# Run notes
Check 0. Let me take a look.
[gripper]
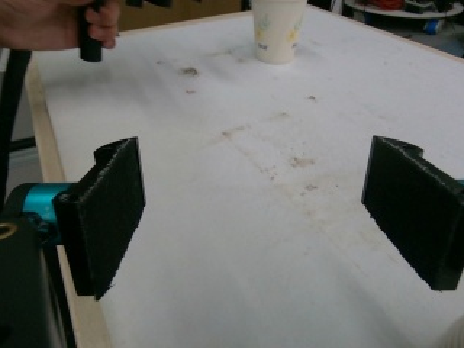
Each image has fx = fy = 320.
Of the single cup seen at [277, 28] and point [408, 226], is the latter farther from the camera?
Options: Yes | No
No
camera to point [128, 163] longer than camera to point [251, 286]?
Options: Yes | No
No
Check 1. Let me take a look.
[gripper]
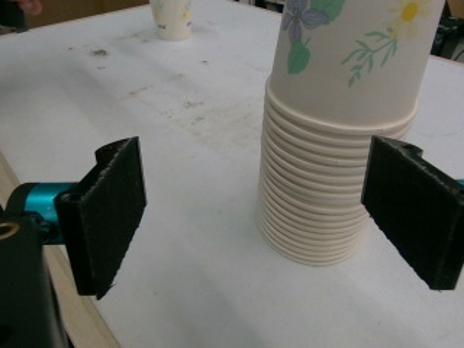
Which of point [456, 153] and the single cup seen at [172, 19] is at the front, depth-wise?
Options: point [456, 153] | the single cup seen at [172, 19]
point [456, 153]
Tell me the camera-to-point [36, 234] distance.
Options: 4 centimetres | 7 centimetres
7 centimetres
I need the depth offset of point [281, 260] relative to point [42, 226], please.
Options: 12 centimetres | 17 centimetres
12 centimetres
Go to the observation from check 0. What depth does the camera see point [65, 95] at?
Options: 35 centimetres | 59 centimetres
35 centimetres
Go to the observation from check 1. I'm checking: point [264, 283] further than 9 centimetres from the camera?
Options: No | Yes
Yes
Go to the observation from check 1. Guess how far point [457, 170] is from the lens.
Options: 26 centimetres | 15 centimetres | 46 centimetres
26 centimetres
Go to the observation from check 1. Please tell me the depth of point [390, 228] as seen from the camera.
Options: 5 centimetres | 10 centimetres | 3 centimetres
10 centimetres
